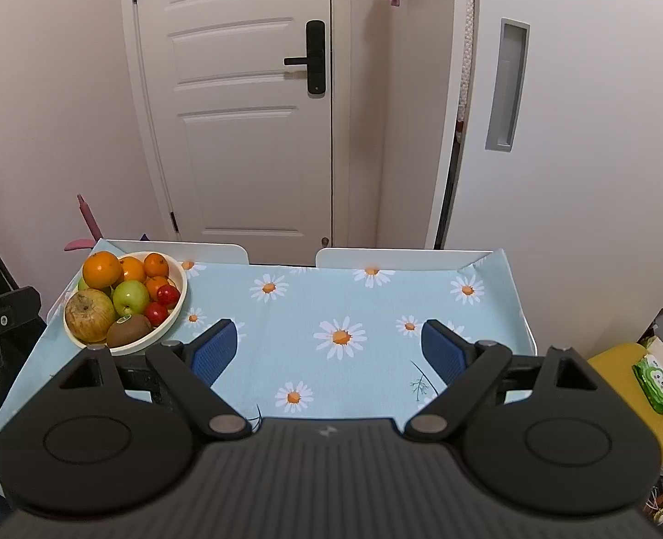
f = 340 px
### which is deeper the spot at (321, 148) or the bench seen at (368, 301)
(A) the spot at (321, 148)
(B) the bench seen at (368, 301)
A

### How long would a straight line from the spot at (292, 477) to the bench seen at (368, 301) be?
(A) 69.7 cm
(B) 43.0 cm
B

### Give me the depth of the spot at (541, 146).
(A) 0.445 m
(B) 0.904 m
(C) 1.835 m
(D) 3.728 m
A

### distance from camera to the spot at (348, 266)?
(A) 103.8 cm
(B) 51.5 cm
B

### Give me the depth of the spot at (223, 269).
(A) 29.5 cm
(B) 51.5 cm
B

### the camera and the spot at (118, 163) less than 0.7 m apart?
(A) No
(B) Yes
A

